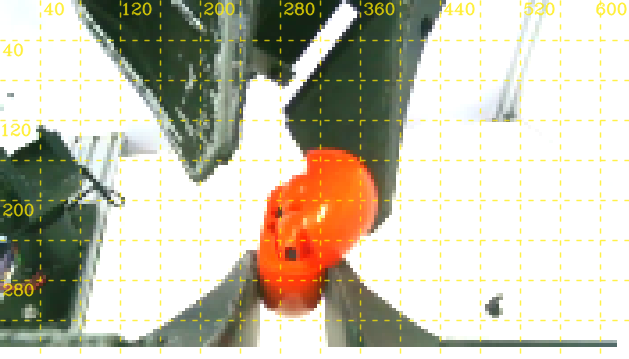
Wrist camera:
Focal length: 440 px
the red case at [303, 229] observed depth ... 11.9 cm.
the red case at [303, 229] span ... 4.7 cm.
